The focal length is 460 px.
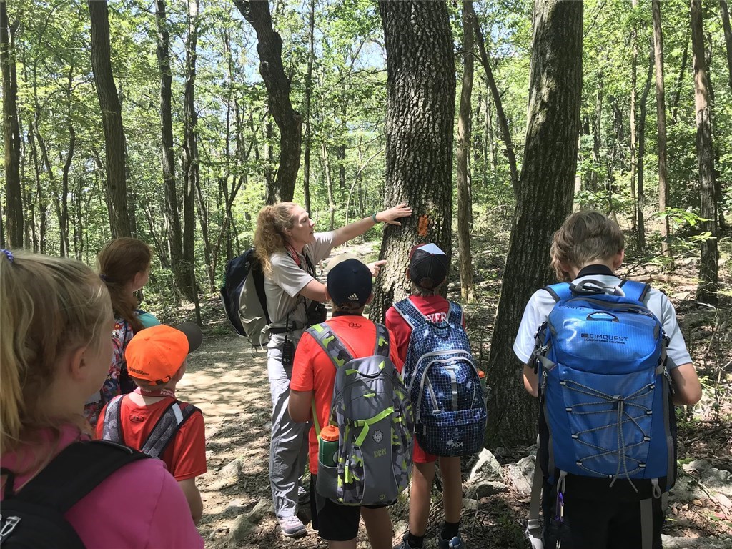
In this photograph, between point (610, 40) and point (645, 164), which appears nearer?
point (610, 40)

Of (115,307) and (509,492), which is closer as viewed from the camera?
(115,307)

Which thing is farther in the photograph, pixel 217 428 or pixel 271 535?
pixel 217 428

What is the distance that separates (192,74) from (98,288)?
14507 mm

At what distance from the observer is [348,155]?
37.4m

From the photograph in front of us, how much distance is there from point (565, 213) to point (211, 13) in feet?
36.0

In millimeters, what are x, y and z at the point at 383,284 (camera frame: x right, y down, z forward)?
(135, 74, 3531)

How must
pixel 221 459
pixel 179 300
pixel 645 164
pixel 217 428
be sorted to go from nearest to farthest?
pixel 221 459
pixel 217 428
pixel 179 300
pixel 645 164

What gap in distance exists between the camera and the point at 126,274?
2.51 meters

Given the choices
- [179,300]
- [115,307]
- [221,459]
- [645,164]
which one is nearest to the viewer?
[115,307]

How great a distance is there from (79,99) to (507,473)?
1636cm

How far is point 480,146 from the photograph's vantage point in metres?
31.6

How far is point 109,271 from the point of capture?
249 cm

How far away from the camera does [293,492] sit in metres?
3.16

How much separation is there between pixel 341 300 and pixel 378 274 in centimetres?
121

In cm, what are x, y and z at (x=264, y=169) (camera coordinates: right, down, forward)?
(-269, -280, 1221)

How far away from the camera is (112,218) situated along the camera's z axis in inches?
319

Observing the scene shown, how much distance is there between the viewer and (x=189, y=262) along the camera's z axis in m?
12.7

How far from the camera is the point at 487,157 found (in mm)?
31312

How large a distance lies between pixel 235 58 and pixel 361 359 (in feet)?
65.2

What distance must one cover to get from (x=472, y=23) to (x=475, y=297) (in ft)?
19.8

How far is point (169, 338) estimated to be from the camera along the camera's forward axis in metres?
1.95

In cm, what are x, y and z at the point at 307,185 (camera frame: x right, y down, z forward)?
(-242, -366, 1888)
